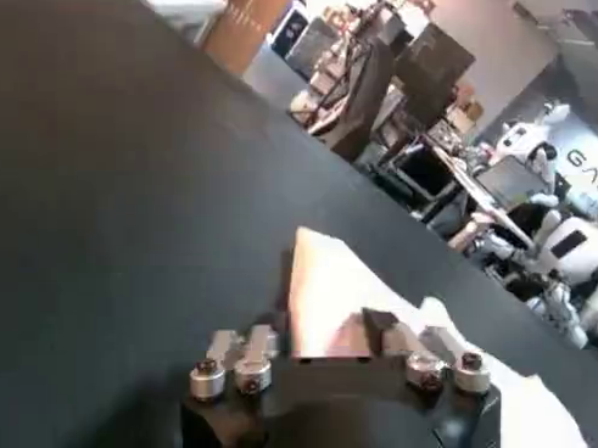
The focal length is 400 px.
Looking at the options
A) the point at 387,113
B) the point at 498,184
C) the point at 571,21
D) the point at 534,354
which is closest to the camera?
the point at 534,354

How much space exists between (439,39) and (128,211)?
2.363 meters

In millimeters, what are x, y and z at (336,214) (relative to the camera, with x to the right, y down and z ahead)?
(40, -10, 425)

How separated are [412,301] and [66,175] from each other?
0.304 meters

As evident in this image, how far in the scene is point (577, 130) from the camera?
5.655 metres

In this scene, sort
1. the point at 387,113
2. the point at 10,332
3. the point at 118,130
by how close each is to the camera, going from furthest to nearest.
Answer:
the point at 387,113 → the point at 118,130 → the point at 10,332

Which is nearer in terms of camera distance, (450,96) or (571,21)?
(450,96)

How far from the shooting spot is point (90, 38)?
359mm

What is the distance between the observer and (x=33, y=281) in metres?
0.163

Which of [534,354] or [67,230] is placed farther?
[534,354]

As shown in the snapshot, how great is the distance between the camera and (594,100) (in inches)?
220.73

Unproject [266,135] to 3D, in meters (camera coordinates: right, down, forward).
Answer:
(-0.038, -0.102, 0.468)

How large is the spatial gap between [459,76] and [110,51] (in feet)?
7.348

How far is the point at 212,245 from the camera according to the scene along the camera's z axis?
0.840ft

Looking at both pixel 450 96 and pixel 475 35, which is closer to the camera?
pixel 450 96

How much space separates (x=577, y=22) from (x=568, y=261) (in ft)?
18.262

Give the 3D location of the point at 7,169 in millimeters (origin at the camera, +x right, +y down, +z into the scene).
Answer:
(-141, -26, 197)

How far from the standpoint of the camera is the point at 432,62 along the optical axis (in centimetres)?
221.5

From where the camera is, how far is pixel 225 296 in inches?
8.99

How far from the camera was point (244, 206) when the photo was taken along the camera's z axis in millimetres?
316

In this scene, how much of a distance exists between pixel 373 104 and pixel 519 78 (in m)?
5.694

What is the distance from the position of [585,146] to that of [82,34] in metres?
6.868

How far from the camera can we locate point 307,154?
51.2cm
